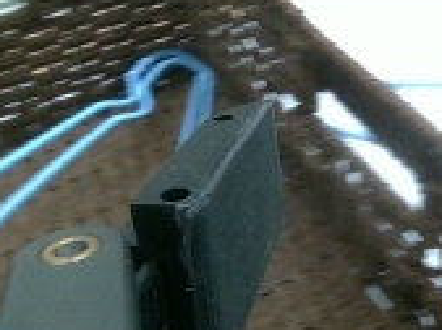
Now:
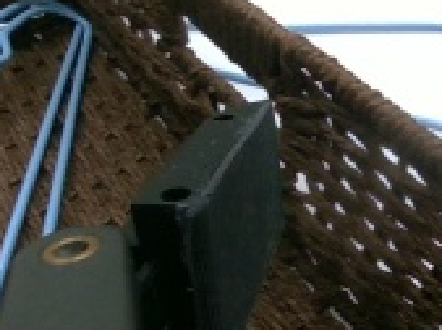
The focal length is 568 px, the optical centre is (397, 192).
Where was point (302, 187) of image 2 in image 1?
[432, 260]
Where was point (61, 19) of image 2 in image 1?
[188, 70]
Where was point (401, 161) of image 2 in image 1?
out of view
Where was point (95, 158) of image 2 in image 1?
hidden
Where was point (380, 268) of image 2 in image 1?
out of view
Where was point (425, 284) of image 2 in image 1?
out of view
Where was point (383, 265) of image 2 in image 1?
out of view
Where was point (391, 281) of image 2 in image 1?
out of view
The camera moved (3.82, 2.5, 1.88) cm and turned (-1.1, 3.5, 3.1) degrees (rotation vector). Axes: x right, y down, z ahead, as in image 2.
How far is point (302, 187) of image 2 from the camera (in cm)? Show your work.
Same point in image 1: (432, 260)
Lens distortion: small
With the camera's turn undone = (432, 260) rotated by (1.1, -3.5, -3.1) degrees = (401, 248)
Shift in x = 401 - 302 = 99 px
Pixels from centre = 401 - 397 = 4 px
Depth = (focal length × move right - pixels from centre × move ahead) / shift = (568 × 3.82 - 4 × 1.88) / 99 = (2169.76 - 7.52) / 99 = 2162.24 / 99 = 21.8 cm
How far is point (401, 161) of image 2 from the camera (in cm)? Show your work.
Same point in image 1: out of view, so can't triangulate
Depth by eye ≈ 16.6 cm
